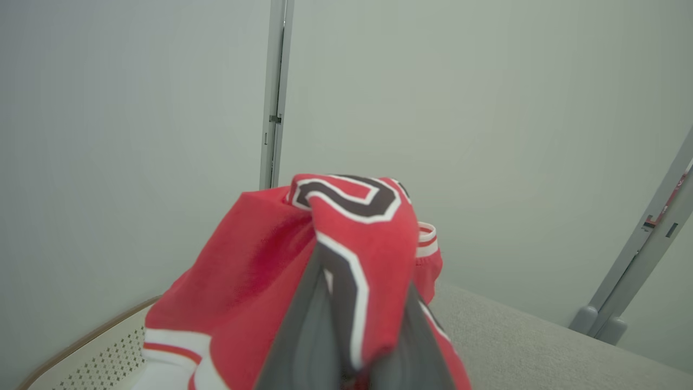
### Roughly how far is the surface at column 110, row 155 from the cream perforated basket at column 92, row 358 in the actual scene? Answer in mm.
375

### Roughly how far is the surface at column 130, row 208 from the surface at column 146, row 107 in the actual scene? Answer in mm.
187

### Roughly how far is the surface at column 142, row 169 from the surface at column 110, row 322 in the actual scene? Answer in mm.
309

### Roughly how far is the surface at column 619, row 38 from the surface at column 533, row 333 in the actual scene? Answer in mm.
584

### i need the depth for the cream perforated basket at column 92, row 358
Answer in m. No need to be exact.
0.45

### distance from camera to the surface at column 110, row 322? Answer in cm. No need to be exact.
49

